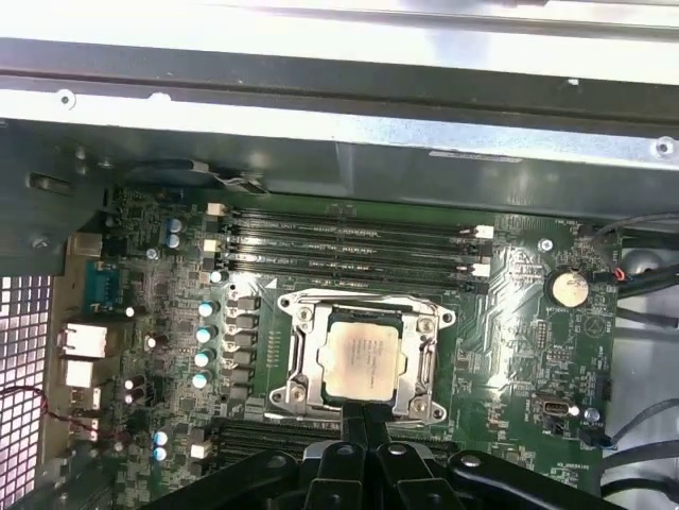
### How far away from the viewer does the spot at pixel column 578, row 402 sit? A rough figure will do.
243 millimetres

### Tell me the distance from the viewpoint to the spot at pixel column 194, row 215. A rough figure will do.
253 millimetres

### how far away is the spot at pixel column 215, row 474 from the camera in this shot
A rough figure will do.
100 millimetres

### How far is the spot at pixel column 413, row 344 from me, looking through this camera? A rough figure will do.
240 millimetres

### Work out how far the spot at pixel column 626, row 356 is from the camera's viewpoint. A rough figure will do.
256 millimetres

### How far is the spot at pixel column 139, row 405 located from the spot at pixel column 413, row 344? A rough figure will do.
168 millimetres

